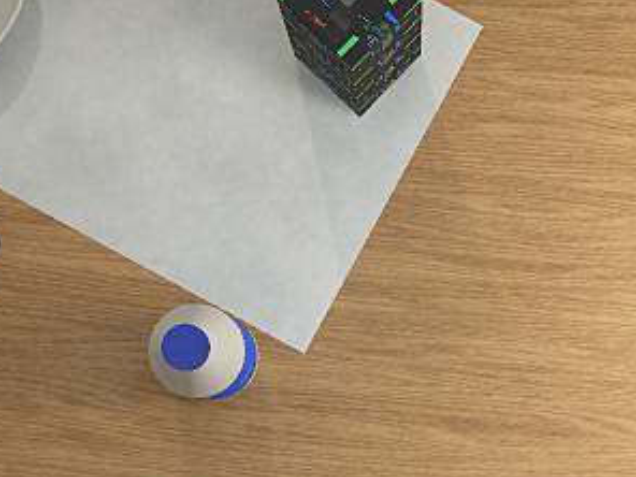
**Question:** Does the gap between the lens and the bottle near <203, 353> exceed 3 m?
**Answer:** No.

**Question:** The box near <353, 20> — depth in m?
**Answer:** 1.22 m.

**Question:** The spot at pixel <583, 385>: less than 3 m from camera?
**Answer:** Yes.

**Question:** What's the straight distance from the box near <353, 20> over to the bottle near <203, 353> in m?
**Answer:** 0.24 m.

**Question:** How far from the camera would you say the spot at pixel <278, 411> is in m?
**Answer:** 1.39 m.

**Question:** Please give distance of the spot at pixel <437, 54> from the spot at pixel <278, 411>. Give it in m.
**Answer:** 0.29 m.

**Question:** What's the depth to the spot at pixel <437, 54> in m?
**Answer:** 1.41 m.

